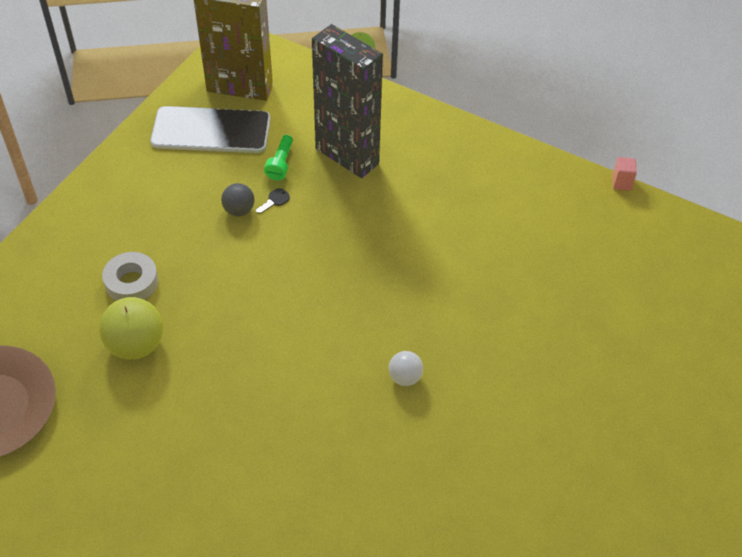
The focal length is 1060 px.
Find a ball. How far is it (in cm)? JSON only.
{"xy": [406, 368], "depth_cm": 119.8}
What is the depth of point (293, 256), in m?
1.34
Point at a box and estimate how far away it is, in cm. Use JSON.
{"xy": [347, 99], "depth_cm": 132.7}
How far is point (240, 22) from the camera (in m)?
1.40
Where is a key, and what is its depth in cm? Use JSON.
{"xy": [275, 199], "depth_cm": 139.2}
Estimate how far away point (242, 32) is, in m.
1.41
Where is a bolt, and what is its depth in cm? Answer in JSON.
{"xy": [278, 162], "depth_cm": 139.5}
